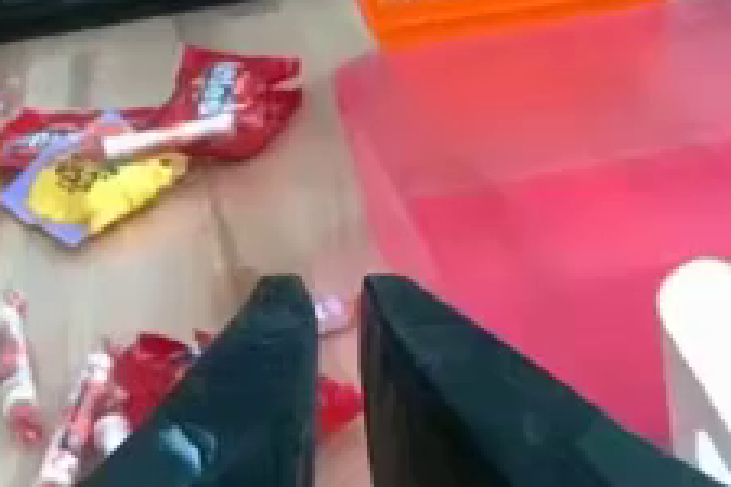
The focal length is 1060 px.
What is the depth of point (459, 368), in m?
0.084
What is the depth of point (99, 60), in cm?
67.7
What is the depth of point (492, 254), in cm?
41.2
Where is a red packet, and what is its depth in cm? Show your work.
Position in the image: (222, 79)
Opposite edges: (173, 98), (289, 113)
Size in pixels = √((289 − 173)² + (113 − 98)²) = 117 px
True size ≈ 5.9 cm
Distance = focal length × true size / size in pixels = 1060 × 5.9 / 117 = 53.5 cm
